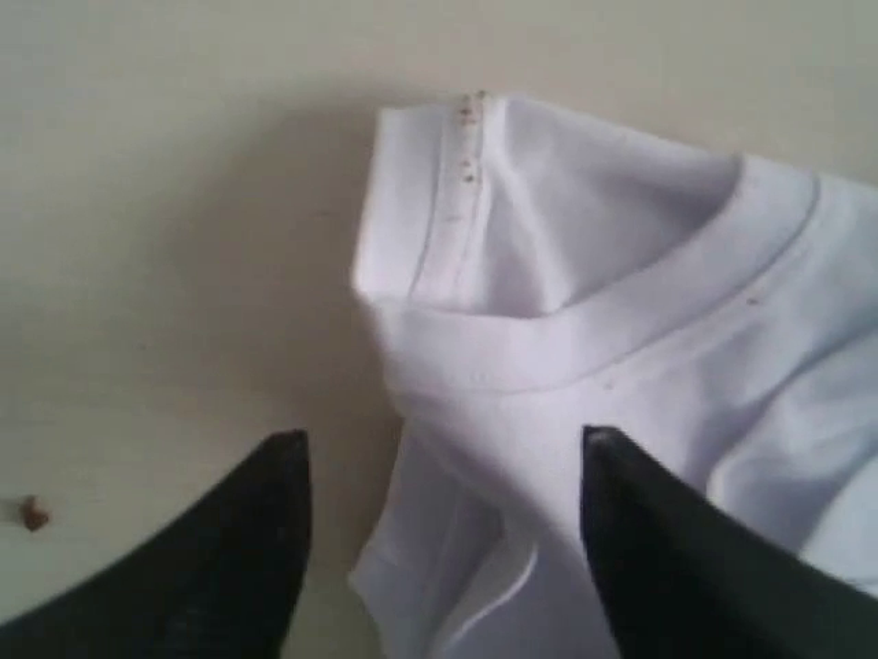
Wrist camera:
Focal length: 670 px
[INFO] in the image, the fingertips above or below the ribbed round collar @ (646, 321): Below.
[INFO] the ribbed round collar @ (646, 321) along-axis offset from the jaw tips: 0.076 m.
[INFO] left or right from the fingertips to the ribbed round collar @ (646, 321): Right.
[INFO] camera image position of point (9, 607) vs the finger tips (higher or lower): Lower.
